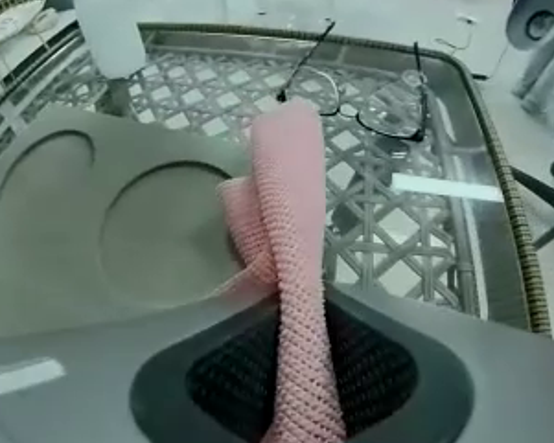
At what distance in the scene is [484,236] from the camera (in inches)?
7.53

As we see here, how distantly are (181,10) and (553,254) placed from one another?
2865 millimetres

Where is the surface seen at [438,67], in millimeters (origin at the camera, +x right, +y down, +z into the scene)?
(207, -188, 277)

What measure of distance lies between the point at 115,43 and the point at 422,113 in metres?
0.348

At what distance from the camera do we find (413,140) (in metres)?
0.235

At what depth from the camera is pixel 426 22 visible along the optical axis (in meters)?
1.587

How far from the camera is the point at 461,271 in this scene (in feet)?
0.604

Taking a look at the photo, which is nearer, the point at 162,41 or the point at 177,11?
the point at 162,41

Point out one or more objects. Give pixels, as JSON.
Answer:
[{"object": "pink knitted cloth", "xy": [280, 254]}, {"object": "box", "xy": [63, 217]}]

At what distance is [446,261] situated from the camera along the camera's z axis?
0.188 meters

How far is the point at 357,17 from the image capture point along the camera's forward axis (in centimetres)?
165.5

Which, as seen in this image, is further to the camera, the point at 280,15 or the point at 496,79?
the point at 280,15

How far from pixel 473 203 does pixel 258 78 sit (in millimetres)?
257

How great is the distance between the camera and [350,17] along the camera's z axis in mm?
1660

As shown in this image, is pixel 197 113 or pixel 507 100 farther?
pixel 507 100

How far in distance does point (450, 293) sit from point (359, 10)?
237.6cm

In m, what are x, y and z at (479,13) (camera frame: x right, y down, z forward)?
(1.910, -1.849, 1.695)

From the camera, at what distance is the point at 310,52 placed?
29.8cm
